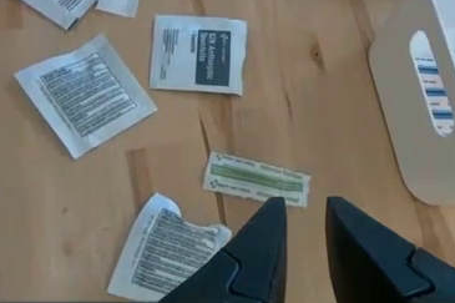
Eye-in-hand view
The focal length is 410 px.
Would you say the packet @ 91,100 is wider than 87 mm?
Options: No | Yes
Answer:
No
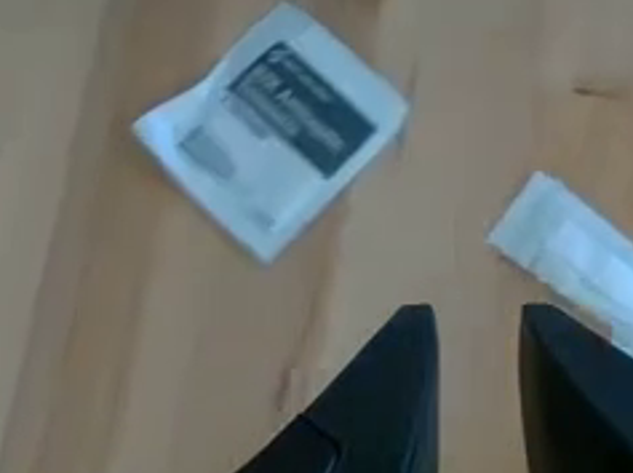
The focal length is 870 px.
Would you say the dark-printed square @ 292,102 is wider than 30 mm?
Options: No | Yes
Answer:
No
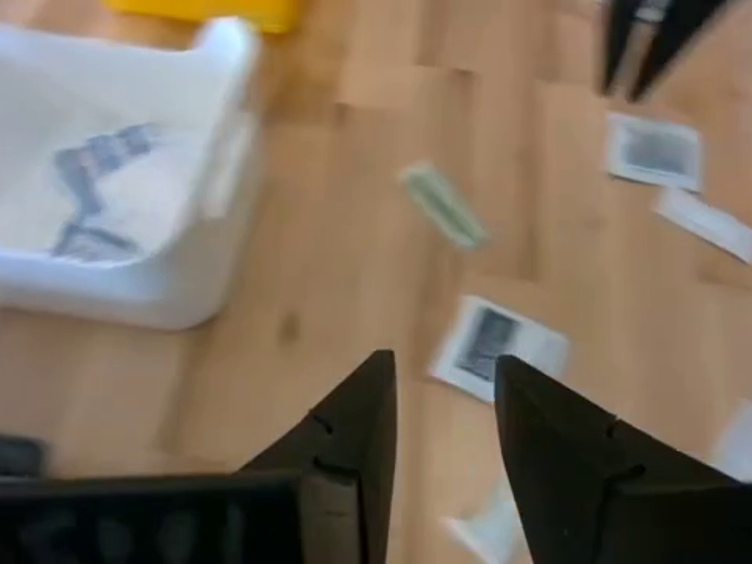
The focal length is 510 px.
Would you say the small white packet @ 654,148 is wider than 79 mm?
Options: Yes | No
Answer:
No
